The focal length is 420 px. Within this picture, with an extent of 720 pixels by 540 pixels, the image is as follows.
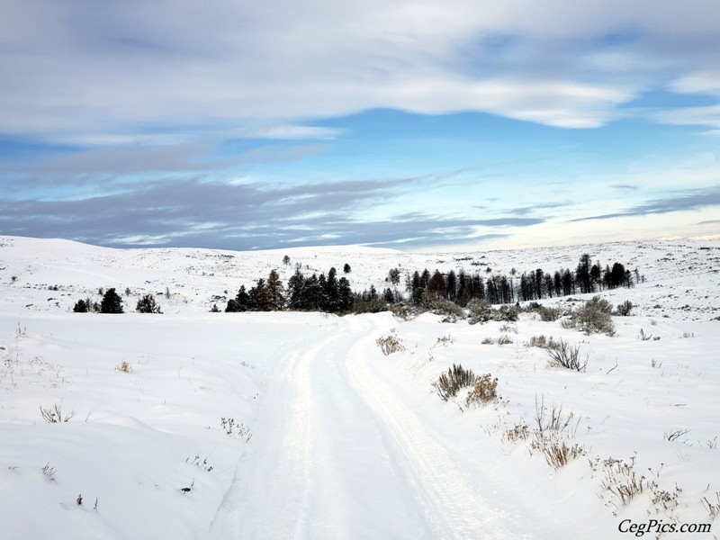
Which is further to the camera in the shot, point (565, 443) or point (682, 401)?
point (682, 401)

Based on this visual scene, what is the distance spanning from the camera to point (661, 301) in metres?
48.5

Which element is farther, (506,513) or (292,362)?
(292,362)

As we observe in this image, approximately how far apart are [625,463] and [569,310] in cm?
2618

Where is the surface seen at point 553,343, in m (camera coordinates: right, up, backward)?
(6.74, -2.56, -14.73)

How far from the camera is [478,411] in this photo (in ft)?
26.4

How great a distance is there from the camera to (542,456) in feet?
18.7

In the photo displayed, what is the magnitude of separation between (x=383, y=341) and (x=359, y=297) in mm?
57038

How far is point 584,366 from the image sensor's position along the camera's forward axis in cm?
1132

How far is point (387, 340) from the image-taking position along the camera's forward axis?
19.0 meters

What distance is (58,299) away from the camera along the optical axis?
5659cm

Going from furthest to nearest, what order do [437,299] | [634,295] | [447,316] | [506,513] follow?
[634,295] → [437,299] → [447,316] → [506,513]

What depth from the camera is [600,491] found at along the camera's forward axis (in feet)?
15.0

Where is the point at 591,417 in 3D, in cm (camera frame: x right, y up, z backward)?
(391, -248, -712)

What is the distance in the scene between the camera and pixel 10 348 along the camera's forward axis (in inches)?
418

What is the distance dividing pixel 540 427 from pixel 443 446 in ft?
5.25

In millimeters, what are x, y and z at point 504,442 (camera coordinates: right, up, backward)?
(2231, -2662, -6516)

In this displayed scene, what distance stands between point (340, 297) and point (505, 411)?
203 feet

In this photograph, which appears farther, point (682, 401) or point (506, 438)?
point (682, 401)

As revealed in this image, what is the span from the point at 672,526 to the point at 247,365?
12.0 m

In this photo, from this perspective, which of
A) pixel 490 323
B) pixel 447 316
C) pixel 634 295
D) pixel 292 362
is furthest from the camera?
pixel 634 295

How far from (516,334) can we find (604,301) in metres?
11.0

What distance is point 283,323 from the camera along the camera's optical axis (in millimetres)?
34844
